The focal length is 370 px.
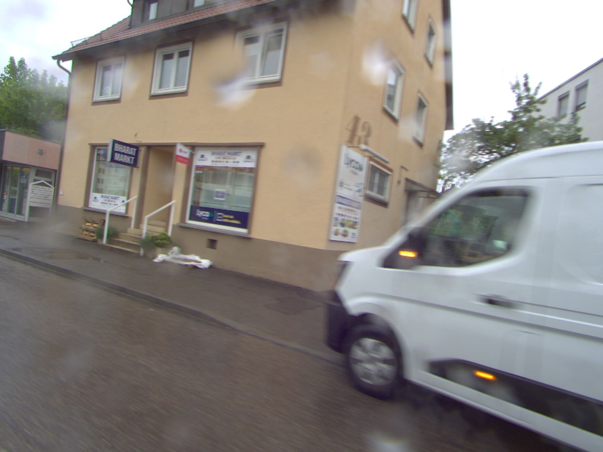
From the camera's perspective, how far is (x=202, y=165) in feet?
37.1

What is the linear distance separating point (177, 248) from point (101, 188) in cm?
605

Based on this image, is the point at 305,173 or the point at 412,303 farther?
the point at 305,173

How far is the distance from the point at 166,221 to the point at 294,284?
16.7 ft

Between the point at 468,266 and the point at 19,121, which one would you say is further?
the point at 19,121

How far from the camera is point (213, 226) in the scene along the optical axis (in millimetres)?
10839

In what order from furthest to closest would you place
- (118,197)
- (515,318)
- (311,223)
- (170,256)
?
(118,197) → (170,256) → (311,223) → (515,318)

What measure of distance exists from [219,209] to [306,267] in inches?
134

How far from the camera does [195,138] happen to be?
11.4 meters

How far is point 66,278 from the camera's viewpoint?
782 cm

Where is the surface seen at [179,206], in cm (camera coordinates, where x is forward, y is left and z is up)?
(1164, 375, 58)

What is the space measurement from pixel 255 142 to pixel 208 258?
344cm

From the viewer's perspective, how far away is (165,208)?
37.5 feet

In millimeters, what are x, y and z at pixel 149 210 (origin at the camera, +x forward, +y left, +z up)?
(12861, 5172, 487)

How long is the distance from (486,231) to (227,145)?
8574 mm

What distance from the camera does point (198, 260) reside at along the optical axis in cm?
1056

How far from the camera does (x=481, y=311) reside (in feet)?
9.69

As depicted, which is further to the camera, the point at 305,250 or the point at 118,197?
the point at 118,197

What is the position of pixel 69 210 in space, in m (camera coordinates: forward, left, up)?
(15.28, 9.27, 0.59)

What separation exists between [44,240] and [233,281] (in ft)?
26.4

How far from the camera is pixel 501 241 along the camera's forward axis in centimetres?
297

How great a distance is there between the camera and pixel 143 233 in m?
12.1

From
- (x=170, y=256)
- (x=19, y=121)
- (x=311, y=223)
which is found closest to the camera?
(x=311, y=223)
